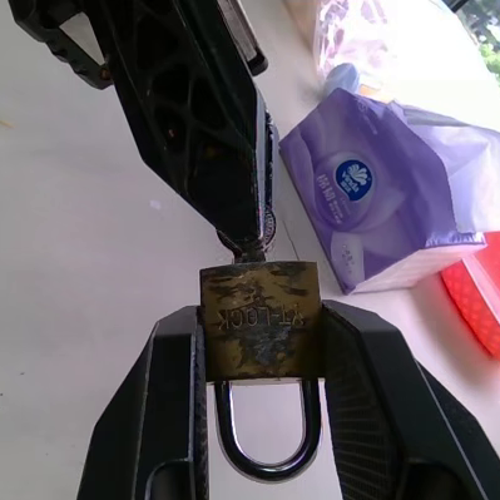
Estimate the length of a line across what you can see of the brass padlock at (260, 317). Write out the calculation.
Real span ~ 2.3 cm
Endpoints: (259, 263), (263, 377)
Span in pixels = sqrt((263 - 259)**2 + (377 - 263)**2) = 114 px
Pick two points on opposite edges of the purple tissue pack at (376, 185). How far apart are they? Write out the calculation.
Real span ~ 9.3 cm
Endpoints: (310, 221), (435, 154)
Span in pixels = sqrt((435 - 310)**2 + (221 - 154)**2) = 142 px
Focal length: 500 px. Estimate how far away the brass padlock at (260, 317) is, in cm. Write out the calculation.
Distance = focal length * real span / span in pixels = 500 * 2.3 / 114 = 10.1 cm
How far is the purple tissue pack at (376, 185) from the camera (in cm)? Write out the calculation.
Distance = focal length * real span / span in pixels = 500 * 9.3 / 142 = 32.7 cm
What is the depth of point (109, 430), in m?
0.065
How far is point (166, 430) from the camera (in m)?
0.064
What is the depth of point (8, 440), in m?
0.174
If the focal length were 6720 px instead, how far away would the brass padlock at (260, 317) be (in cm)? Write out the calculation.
Distance = focal length * real span / span in pixels = 6720 * 2.3 / 114 = 135.6 cm
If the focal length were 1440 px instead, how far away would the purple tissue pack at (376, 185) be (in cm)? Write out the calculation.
Distance = focal length * real span / span in pixels = 1440 * 9.3 / 142 = 94.3 cm
